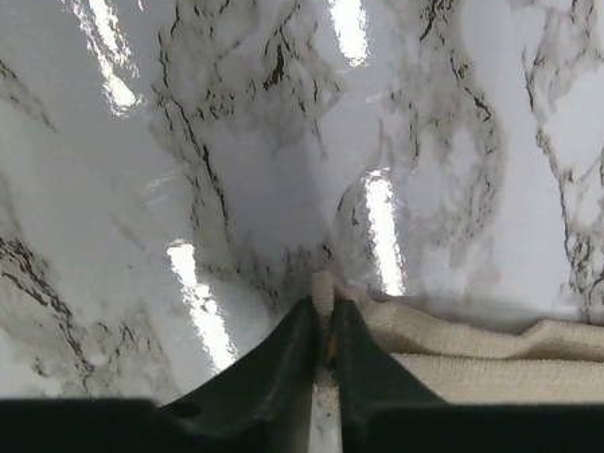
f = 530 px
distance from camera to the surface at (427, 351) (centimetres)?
It's 15.9 cm away.

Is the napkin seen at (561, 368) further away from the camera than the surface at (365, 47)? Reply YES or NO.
YES.

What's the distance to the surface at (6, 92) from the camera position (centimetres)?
About 12.2 cm from the camera.

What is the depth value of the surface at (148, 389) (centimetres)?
Somewhere near 15.8 cm.

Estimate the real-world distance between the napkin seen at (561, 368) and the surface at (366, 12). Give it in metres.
About 0.125 m apart.

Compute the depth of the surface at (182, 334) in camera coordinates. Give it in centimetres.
Close to 15.2 cm.

